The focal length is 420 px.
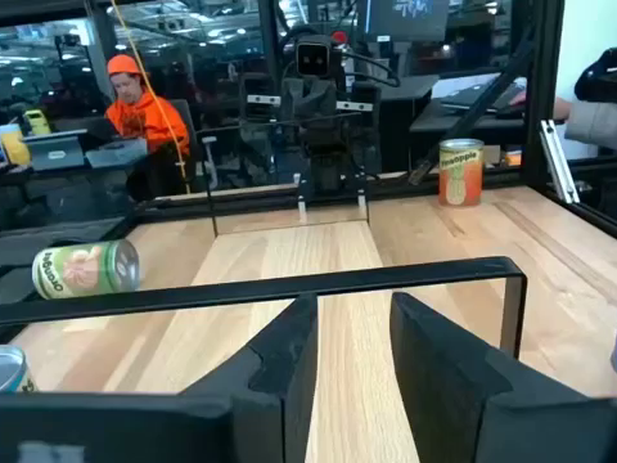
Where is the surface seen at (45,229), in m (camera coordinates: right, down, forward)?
(-2.356, -0.017, 3.733)

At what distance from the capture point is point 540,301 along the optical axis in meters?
0.433

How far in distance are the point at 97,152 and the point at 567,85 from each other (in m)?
1.879

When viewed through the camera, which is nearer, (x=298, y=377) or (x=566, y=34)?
(x=298, y=377)

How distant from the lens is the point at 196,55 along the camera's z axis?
3.191m

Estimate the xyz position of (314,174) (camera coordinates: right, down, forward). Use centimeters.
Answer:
(1.1, -10.3, 75.1)

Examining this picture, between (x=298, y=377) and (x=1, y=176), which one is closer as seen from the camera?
(x=298, y=377)

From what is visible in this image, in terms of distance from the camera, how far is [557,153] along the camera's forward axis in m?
0.672

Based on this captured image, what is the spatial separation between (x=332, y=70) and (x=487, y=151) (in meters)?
0.393

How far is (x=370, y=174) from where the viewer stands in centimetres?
77.6

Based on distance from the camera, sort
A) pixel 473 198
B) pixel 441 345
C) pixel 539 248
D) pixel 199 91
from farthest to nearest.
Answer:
pixel 199 91
pixel 473 198
pixel 539 248
pixel 441 345

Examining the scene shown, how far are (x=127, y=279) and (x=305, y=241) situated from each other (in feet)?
0.810

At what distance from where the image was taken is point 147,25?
3.114 m

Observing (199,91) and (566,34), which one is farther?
(199,91)

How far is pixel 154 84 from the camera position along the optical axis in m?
3.214

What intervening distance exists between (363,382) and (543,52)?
2.069ft

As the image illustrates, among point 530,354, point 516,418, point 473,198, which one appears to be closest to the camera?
point 516,418

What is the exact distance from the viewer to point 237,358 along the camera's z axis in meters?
0.070

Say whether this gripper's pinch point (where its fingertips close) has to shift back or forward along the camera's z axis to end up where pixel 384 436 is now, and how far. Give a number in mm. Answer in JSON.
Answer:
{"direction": "forward", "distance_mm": 135}

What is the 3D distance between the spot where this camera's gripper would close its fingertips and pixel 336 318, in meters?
0.269

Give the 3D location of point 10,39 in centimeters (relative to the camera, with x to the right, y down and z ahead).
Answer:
(-226.6, -146.4, 318.0)

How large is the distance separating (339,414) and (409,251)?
32.4 centimetres

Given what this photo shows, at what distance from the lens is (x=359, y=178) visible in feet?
2.481

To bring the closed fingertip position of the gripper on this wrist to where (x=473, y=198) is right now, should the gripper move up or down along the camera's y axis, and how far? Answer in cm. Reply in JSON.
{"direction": "up", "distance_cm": 7.3}

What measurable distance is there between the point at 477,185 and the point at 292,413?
26.24 inches

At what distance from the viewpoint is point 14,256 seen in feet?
10.508

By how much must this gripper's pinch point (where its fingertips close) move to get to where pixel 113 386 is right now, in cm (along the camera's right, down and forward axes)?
(-18.7, 11.9, 26.4)
